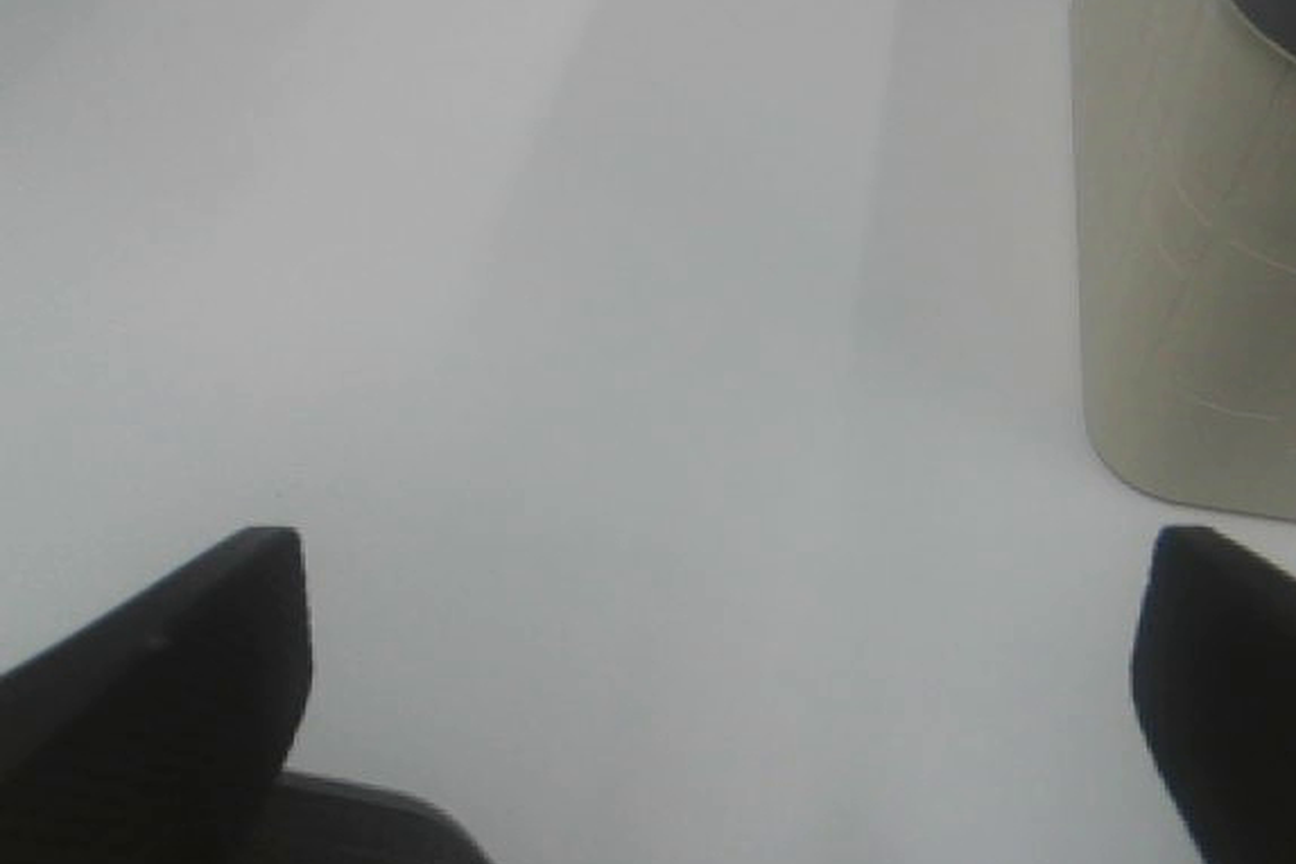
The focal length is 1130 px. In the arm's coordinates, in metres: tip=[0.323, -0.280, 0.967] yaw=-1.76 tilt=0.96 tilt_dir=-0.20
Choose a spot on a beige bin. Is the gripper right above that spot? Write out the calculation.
Beige bin: at (1267, 195)
Spot straight below the gripper: below the image
Error right in the image ≈ 0.143 m
Error up in the image ≈ 0.145 m
Image right, in the arm's axes = (cos(yaw), sin(yaw)) = (cos(-1.76), sin(-1.76)) = (-0.188, -0.982)
Image up, in the arm's axes = (-sin(yaw), cos(yaw)) = (0.982, -0.188)
Move = error right × image right + error up × image up = 0.143 × (-0.188, -0.982) + 0.145 × (0.982, -0.188) = (0.116, -0.168) m
Goal = tip + move = (0.323, -0.280) + (0.116, -0.168) = (0.439, -0.448) m
Distance to move = √(0.116² + (-0.168)²) = 0.204 m
Lined up (within 0.02 m)? 0.204 ≥ 0.02, so no
